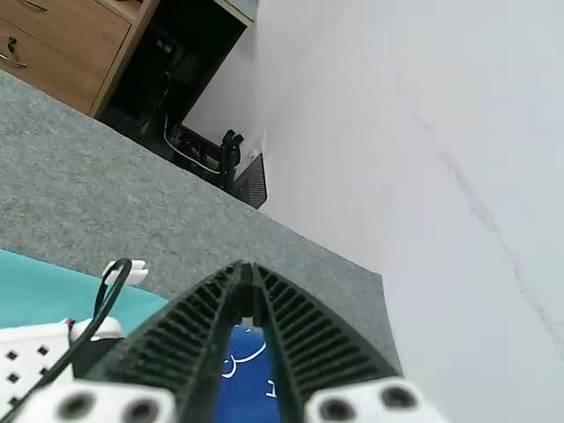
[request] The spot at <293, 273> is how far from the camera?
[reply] About 24.5 inches.
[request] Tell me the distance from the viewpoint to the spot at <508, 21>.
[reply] About 31.0 inches.
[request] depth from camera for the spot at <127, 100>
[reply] About 69.7 inches.
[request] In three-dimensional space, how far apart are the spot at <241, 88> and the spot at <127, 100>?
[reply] About 19.8 inches.
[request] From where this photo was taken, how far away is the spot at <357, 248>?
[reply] About 36.7 inches.
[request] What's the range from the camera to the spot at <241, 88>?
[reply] About 72.5 inches.
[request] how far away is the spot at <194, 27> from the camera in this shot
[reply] About 65.0 inches.
